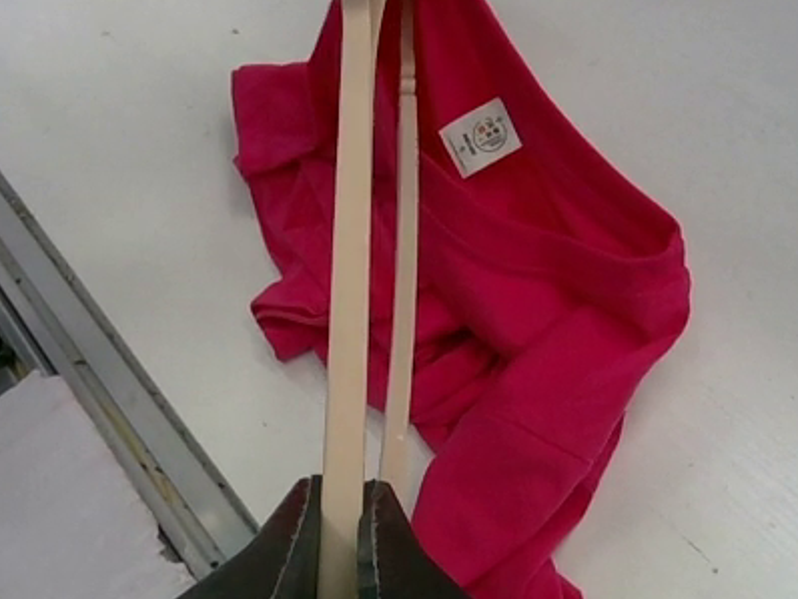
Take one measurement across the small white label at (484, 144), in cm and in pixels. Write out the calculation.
Physical span ≈ 2.5 cm
Edge pixels: (469, 114), (494, 162)
Span in the image = sqrt((494 - 469)^2 + (162 - 114)^2) = 54 px
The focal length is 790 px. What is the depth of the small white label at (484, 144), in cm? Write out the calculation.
Depth = focal length * physical span / span in the image = 790 * 2.5 / 54 = 36.6 cm
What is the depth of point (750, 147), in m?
0.457
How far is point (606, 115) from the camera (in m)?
0.491
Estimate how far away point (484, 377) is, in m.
0.408
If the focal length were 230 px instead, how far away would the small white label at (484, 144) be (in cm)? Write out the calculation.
Depth = focal length * physical span / span in the image = 230 * 2.5 / 54 = 10.6 cm
